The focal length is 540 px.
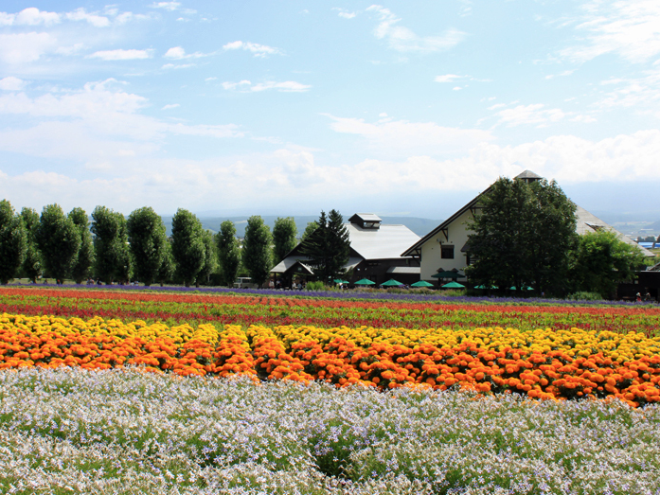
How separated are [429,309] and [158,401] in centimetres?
1196

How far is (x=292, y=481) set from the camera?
13.1 ft

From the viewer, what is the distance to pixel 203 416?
5289 millimetres

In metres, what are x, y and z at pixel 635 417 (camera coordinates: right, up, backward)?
(3.22, -1.80, -5.89)

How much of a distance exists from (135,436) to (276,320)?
8.66 metres

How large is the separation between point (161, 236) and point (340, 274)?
1705cm

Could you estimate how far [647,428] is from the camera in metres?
5.60

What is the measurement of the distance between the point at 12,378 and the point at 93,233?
54598 millimetres

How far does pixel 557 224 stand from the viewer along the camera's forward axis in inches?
1295

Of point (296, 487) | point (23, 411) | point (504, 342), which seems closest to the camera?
point (296, 487)

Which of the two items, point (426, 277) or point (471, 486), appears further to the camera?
point (426, 277)

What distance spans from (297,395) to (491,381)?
10.7ft

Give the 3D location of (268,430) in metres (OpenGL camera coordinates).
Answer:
(-0.56, -1.66, -4.86)

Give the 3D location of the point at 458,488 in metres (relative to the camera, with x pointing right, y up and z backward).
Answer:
(0.97, -1.84, -4.16)

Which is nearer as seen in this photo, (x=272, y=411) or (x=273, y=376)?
(x=272, y=411)

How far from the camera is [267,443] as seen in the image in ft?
15.3

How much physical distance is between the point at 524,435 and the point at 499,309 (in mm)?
12881

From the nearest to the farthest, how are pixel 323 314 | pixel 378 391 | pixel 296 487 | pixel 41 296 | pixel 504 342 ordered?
pixel 296 487
pixel 378 391
pixel 504 342
pixel 323 314
pixel 41 296

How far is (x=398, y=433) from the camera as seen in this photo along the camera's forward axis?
501 cm

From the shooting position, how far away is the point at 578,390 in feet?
25.6

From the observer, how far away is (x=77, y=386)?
21.2 feet

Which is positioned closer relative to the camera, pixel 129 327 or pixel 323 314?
pixel 129 327

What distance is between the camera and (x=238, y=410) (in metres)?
5.51
